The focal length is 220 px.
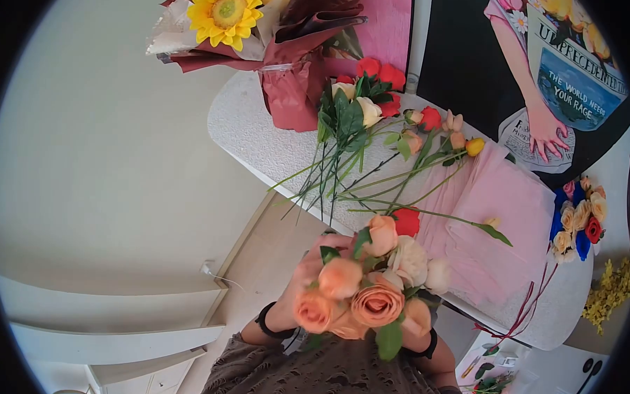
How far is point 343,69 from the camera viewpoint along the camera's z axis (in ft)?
1.522

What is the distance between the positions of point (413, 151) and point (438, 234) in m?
0.162

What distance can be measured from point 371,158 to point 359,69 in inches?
7.86

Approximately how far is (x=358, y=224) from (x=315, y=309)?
0.271 metres

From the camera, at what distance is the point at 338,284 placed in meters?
0.123

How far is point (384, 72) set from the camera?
380mm

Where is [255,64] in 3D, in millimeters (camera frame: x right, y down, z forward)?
(-94, -208, 282)

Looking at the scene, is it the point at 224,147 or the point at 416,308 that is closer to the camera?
the point at 416,308

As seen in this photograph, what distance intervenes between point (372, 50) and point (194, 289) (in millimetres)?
1471

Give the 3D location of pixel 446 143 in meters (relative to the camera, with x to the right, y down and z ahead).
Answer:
(0.278, -0.116, 0.384)

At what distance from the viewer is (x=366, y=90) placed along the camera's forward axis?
1.304 feet

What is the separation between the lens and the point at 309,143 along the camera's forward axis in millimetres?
467

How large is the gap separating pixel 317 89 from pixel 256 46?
0.557 feet

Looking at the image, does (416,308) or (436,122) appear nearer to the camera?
(416,308)

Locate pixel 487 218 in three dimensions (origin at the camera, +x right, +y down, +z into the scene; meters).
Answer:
(0.315, 0.037, 0.296)

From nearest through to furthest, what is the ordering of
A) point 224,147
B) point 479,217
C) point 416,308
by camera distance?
point 416,308
point 479,217
point 224,147

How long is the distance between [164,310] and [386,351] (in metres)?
1.435

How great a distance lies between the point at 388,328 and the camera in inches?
6.04

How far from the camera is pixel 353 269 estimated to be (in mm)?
131

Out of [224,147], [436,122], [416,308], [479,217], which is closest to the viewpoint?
[416,308]

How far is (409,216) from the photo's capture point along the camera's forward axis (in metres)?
0.334

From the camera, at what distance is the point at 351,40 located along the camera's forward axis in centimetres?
37.7
